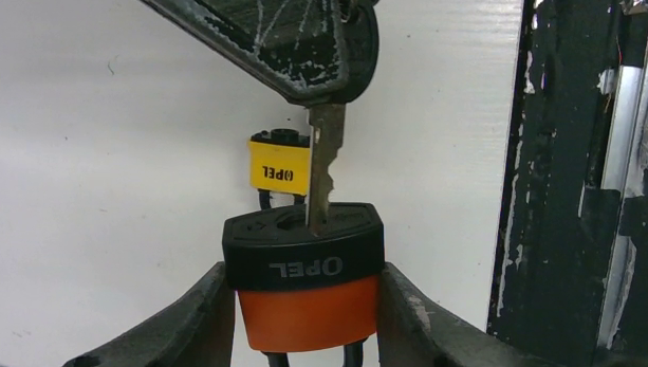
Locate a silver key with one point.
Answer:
[324,164]

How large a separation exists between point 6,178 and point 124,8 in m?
0.214

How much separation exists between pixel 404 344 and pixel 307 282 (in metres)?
0.038

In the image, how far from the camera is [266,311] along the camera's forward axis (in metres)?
0.129

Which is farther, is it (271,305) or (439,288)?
(439,288)

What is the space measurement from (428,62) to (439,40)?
0.047 ft

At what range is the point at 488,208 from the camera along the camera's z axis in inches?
11.69

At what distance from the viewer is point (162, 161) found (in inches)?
14.65

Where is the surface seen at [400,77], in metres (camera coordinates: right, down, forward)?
(0.049, -0.068, 0.302)

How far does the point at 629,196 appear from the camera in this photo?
0.267 metres

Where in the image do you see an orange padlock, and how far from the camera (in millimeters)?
(307, 313), 128 millimeters

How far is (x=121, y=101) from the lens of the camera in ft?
1.232

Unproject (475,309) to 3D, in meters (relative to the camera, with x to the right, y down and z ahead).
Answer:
(0.103, 0.086, 0.309)

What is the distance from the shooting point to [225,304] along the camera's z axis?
118mm

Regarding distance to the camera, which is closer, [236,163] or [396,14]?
[396,14]

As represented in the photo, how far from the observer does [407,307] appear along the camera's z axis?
0.099 m

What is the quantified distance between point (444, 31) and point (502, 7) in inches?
1.37

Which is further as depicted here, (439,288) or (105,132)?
(105,132)

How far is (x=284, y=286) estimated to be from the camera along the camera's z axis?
124 mm
